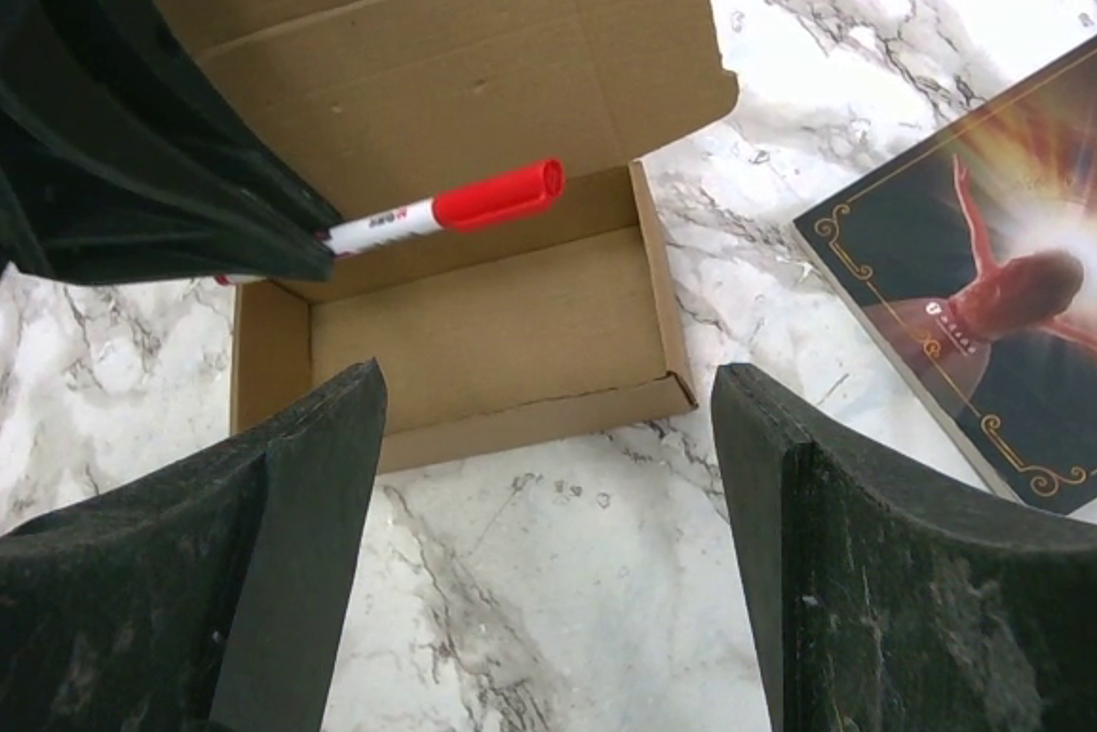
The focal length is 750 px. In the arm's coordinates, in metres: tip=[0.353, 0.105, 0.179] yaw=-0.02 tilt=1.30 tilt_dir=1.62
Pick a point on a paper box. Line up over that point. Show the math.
Paper box: at (504, 312)
Where the gripper would land: (659, 493)
Offset right in the image: about -0.067 m
Offset up in the image: about 0.083 m
Image right, in the arm's axes = (cos(yaw), sin(yaw)) = (cos(-0.02), sin(-0.02)) = (1.000, -0.020)
Image up, in the arm's axes = (-sin(yaw), cos(yaw)) = (0.020, 1.000)
Move = offset right * image right + offset up * image up = -0.067 * (1.000, -0.020) + 0.083 * (0.020, 1.000) = (-0.065, 0.084) m
Target = tip + move = (0.353, 0.105) + (-0.065, 0.084) = (0.288, 0.189) m
Length of the move = sqrt((-0.065)^2 + 0.084^2) = 0.106 m
Lined up already (within 0.02 m)? 0.106 >= 0.02, so no
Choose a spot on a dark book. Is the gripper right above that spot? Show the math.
Dark book: at (1016, 301)
Where the gripper would land: (659, 493)
Offset right in the image: about 0.140 m
Offset up in the image: about 0.061 m
Image right, in the arm's axes = (cos(yaw), sin(yaw)) = (cos(-0.02), sin(-0.02)) = (1.000, -0.020)
Image up, in the arm's axes = (-sin(yaw), cos(yaw)) = (0.020, 1.000)
Move = offset right * image right + offset up * image up = 0.140 * (1.000, -0.020) + 0.061 * (0.020, 1.000) = (0.141, 0.058) m
Target = tip + move = (0.353, 0.105) + (0.141, 0.058) = (0.494, 0.163) m
Length of the move = sqrt(0.141^2 + 0.058^2) = 0.152 m
Lined up (within 0.02 m)? 0.152 >= 0.02, so no
